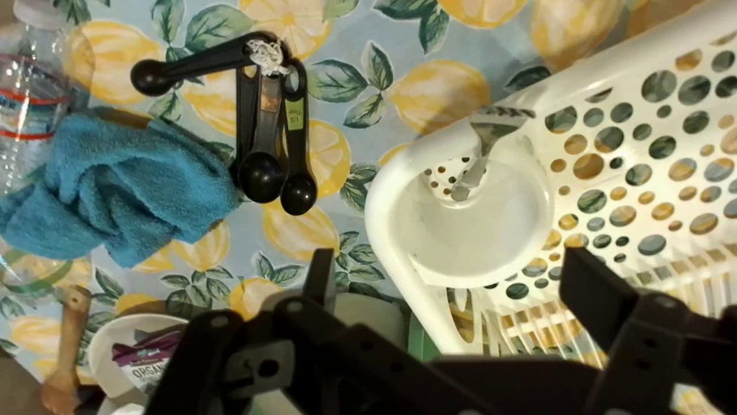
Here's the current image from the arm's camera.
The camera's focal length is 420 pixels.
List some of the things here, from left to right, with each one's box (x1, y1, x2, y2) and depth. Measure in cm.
blue cloth: [0, 114, 238, 267]; 39.4 cm
clear plastic bottle: [0, 0, 71, 196]; 33.3 cm
wooden spoon: [41, 286, 91, 415]; 56.2 cm
white bowl: [88, 314, 187, 407]; 52.2 cm
purple food packet: [112, 329, 183, 395]; 47.6 cm
black measuring spoon: [130, 32, 278, 96]; 36.4 cm
black measuring spoon: [229, 66, 261, 188]; 36.0 cm
black measuring spoon: [239, 74, 287, 203]; 38.1 cm
black measuring spoon: [280, 59, 317, 216]; 39.1 cm
white plastic dish rack: [365, 0, 737, 367]; 34.6 cm
metal fork: [450, 106, 535, 202]; 23.1 cm

